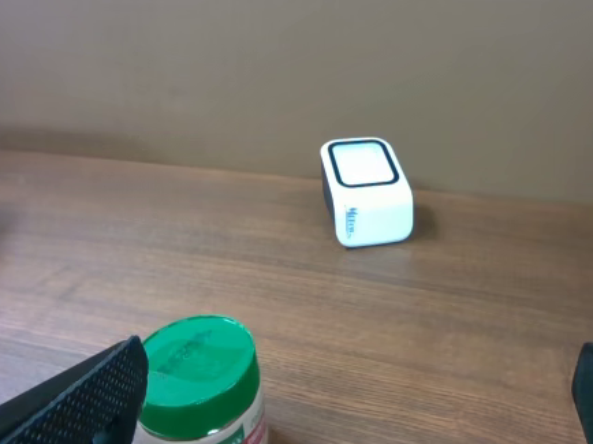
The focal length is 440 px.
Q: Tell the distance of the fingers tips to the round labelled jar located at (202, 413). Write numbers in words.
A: Thirteen centimetres.
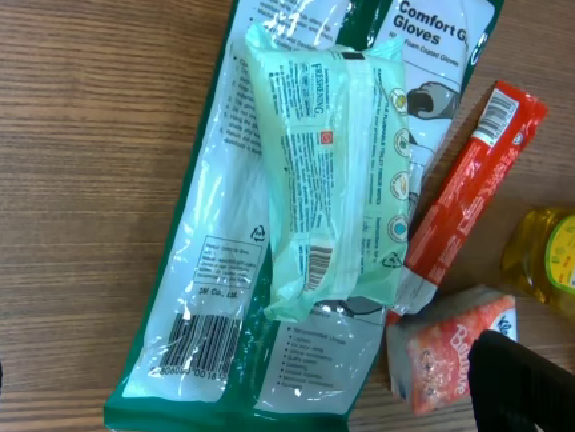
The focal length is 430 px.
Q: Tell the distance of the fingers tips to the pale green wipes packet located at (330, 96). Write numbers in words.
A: Twelve centimetres.
